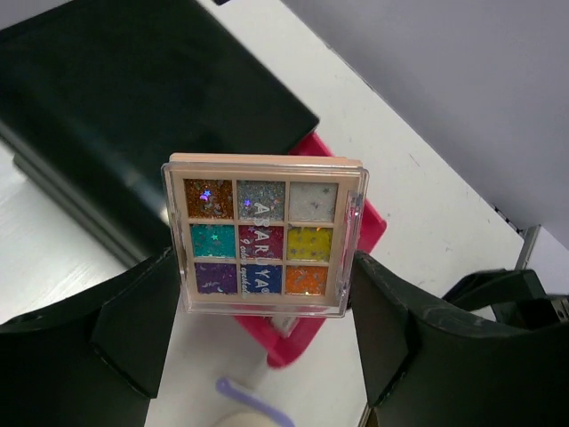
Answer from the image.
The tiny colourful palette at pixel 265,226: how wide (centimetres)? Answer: Close to 7.1 cm.
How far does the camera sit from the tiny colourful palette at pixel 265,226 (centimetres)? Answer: Around 13.2 cm.
